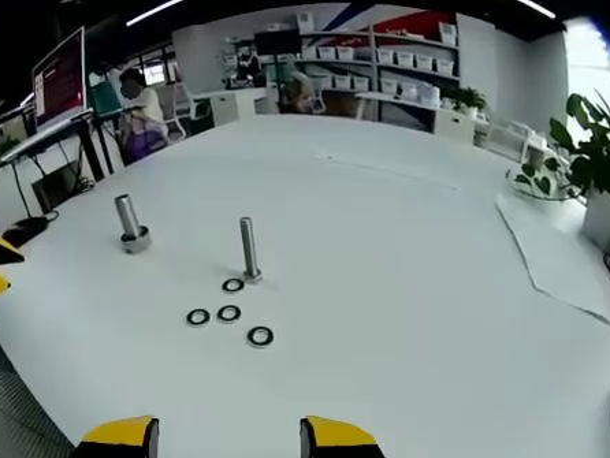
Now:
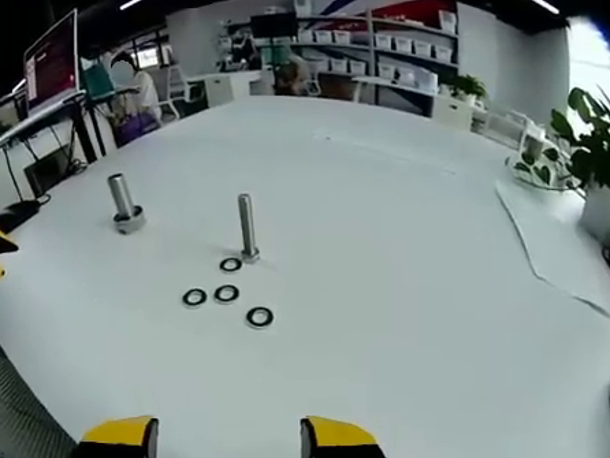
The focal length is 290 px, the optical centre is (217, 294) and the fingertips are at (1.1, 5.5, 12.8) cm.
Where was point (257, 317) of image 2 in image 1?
[258, 336]
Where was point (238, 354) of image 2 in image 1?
[239, 372]
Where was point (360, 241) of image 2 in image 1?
[360, 260]
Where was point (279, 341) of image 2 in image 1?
[279, 359]
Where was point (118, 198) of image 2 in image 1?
[124, 219]
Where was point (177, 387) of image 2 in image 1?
[179, 403]
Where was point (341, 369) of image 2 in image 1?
[339, 385]
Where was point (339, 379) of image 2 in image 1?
[338, 394]
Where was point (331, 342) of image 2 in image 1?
[330, 359]
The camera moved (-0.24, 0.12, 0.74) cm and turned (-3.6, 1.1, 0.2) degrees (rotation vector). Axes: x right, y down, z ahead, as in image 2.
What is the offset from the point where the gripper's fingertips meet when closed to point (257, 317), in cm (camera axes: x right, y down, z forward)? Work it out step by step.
Same point in image 1: (258, 336)
Lens distortion: small
With the camera's turn undone = (258, 336) rotated by (3.6, -1.1, -0.2) degrees = (252, 317)
Disparity in x = 252 - 257 = -5 px, too small to triangulate
Depth ≈ 20.8 cm
Right of the camera = (x - centre x) × depth / focal length = (257 - 217) × 20.8 / 290 = 2.9 cm
Down from the camera = (y - centre y) × depth / focal length = (317 - 294) × 20.8 / 290 = 1.6 cm
From the fingertips = (right, down, depth) - fingertips = (2.9, 1.6, 20.8) - (1.1, 5.5, 12.8) = (1.8, -3.9, 8.0) cm
Between the fingers? no
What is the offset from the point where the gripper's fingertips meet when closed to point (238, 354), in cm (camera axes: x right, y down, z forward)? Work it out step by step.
Same point in image 1: (239, 372)
Lens distortion: small
With the camera's turn undone = (239, 372) rotated by (3.6, -1.1, -0.2) degrees = (233, 353)
Disparity in x = 233 - 238 = -5 px, too small to triangulate
Depth ≈ 18.8 cm
Right of the camera = (x - centre x) × depth / focal length = (238 - 217) × 18.8 / 290 = 1.4 cm
Down from the camera = (y - centre y) × depth / focal length = (354 - 294) × 18.8 / 290 = 3.9 cm
From the fingertips = (right, down, depth) - fingertips = (1.4, 3.9, 18.8) - (1.1, 5.5, 12.8) = (0.3, -1.6, 6.0) cm
Between the fingers? no
